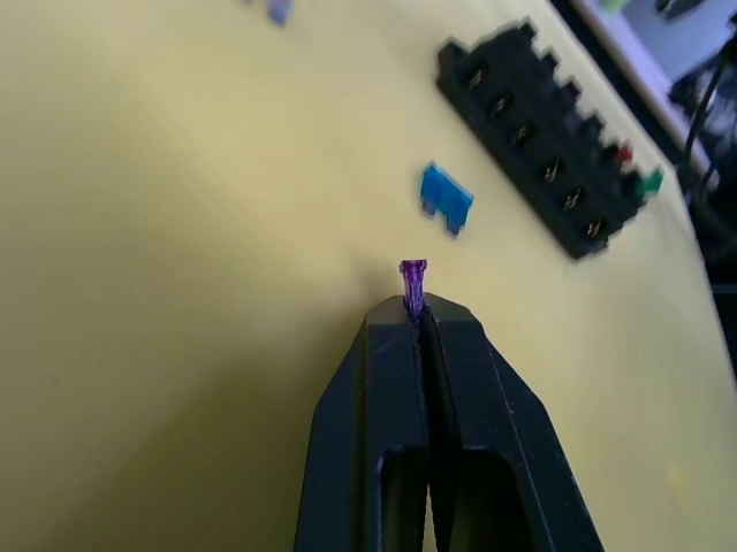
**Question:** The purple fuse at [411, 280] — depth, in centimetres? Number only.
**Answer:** 9.5

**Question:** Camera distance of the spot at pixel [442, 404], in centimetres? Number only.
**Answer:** 6.4

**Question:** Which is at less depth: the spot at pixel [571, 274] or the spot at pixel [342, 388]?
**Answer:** spot at pixel [342, 388]

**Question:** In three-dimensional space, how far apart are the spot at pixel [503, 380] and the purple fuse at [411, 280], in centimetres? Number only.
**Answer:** 3.3

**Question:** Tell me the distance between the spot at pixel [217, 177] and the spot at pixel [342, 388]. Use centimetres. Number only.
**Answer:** 5.6

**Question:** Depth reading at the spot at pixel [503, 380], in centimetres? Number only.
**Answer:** 6.8

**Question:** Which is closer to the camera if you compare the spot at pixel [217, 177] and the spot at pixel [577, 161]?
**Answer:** spot at pixel [217, 177]

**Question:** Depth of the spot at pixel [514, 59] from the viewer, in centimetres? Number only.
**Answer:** 18.4

